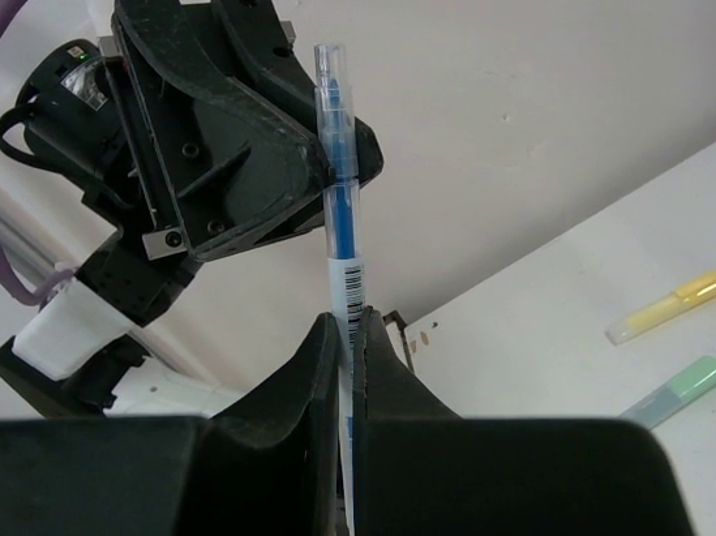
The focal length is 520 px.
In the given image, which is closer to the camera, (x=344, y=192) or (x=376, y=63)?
(x=344, y=192)

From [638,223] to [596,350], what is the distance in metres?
0.194

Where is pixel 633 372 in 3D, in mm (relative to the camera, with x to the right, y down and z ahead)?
(259, 98, 478)

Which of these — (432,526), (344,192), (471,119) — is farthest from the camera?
(471,119)

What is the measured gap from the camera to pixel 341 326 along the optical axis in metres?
0.130

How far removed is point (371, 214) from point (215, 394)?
1.082 ft

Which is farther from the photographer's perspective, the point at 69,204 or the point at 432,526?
the point at 69,204

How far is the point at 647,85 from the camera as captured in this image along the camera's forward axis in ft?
2.099

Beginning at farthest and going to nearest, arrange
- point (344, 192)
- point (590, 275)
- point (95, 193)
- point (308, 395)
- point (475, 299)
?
point (475, 299) → point (590, 275) → point (95, 193) → point (344, 192) → point (308, 395)

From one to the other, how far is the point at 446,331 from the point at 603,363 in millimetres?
220

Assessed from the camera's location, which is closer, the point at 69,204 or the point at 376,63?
the point at 376,63

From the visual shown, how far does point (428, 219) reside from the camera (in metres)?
0.714

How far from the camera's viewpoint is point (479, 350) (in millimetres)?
623

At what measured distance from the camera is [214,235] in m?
0.186

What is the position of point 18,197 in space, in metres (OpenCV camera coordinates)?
(-0.433, -0.090, 0.661)

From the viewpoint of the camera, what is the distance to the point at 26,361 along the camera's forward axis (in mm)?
443

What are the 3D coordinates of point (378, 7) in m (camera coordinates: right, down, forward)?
(0.024, -0.302, 0.586)

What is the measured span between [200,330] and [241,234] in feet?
2.159

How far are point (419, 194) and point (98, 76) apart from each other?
49.1 cm

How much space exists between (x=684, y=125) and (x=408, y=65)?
38.1 centimetres

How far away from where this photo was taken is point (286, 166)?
13.7cm

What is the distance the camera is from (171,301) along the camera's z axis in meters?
0.343

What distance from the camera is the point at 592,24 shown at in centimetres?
60.4
